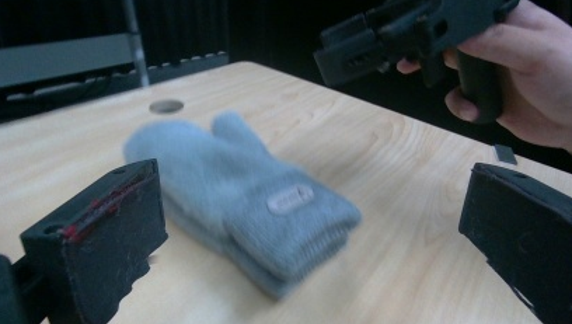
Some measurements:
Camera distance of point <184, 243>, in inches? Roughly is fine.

10 in.

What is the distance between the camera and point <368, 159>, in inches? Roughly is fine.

15 in.

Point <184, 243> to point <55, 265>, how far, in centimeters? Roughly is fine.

21 cm.

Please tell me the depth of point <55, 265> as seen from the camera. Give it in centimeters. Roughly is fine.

5 cm.

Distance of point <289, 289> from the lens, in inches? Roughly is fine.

9 in.

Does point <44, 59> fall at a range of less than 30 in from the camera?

No.

